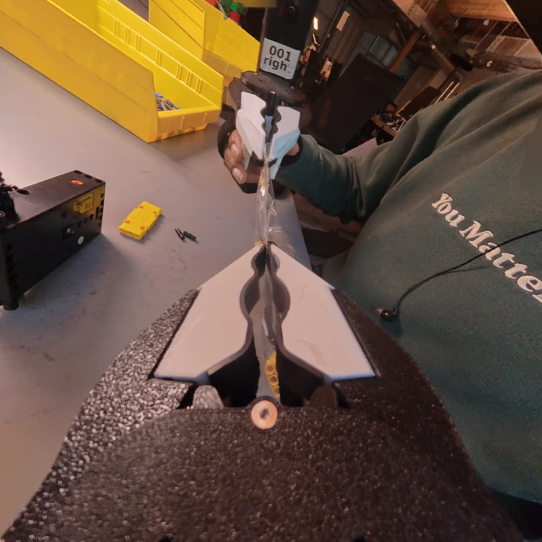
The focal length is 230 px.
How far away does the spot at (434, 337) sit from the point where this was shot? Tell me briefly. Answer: The depth is 20 centimeters.
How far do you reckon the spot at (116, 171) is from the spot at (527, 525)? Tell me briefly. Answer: approx 51 centimeters
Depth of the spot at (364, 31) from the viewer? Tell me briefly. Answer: Close to 485 centimeters.
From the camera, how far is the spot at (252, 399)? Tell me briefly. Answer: Around 20 centimeters.
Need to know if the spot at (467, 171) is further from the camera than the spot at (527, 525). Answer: yes
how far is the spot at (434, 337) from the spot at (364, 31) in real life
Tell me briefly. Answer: About 720 centimeters, straight-line.
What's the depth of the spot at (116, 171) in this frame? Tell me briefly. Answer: The spot at (116, 171) sits about 30 centimeters away.
